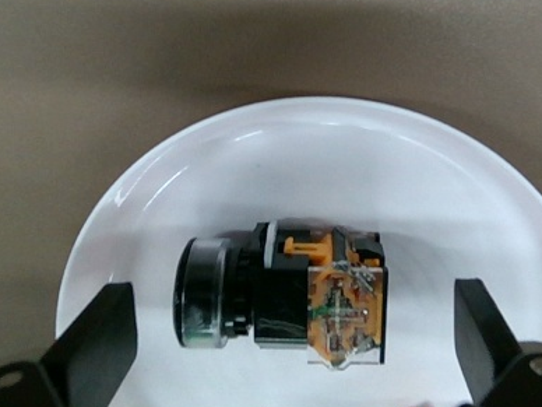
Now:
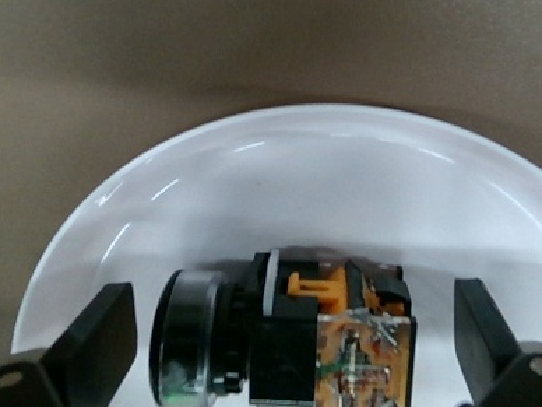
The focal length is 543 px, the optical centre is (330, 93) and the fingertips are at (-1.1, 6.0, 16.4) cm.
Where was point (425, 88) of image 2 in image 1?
[395, 84]
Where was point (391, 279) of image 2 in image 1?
[370, 241]
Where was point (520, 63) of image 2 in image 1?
[471, 62]
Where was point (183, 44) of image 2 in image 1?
[194, 51]
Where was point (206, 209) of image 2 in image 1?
[215, 187]
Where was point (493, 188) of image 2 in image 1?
[456, 167]
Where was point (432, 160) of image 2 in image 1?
[405, 144]
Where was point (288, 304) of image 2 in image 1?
[284, 260]
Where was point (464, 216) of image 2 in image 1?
[431, 190]
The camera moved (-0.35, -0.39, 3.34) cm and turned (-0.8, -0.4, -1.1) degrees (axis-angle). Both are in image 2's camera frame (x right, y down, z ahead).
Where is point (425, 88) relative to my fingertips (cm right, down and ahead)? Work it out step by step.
In image 1: (395, 84)
Lens distortion: small
Without the rotation = (395, 84) rotated by (0.8, 0.4, 1.1) degrees = (399, 78)
Shift in x = 399 - 425 = -26 px
Pixels from centre = 399 - 330 = 69 px
Depth = (focal length * move right - pixels from centre * move ahead) / shift = (543 * (-0.35) - 69 * 3.34) / (-26) = (-190.05 - 230.46) / (-26) = -420.51 / (-26) = 16.2 cm
Right of the camera = (x - centre x) * depth / focal length = (425 - 330) * 16.2 / 543 = 2.8 cm
Down from the camera = (y - centre y) * depth / focal length = (88 - 93) * 16.2 / 543 = -0.1 cm
Offset = (right, down, depth) - fingertips = (2.8, -0.1, 16.2) - (-1.1, 6.0, 16.4) = (3.9, -6.1, -0.2) cm
Is that point where the fingertips would close? no
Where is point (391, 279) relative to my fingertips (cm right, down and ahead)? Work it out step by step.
In image 1: (370, 241)
Lens distortion: small
Without the rotation = (370, 241) rotated by (0.8, 0.4, 1.1) degrees = (371, 234)
Shift in y = 234 - 279 = -45 px
Pixels from centre = 234 - 93 = 141 px
Depth = (focal length * move down - pixels from centre * move ahead) / shift = (543 * (-0.39) - 141 * 3.34) / (-45) = (-211.77 - 470.94) / (-45) = -682.71 / (-45) = 15.2 cm
Right of the camera = (x - centre x) * depth / focal length = (391 - 330) * 15.2 / 543 = 1.7 cm
Down from the camera = (y - centre y) * depth / focal length = (279 - 93) * 15.2 / 543 = 5.2 cm
Offset = (right, down, depth) - fingertips = (1.7, 5.2, 15.2) - (-1.1, 6.0, 16.4) = (2.8, -0.8, -1.2) cm
Is that point where the fingertips would close? maybe
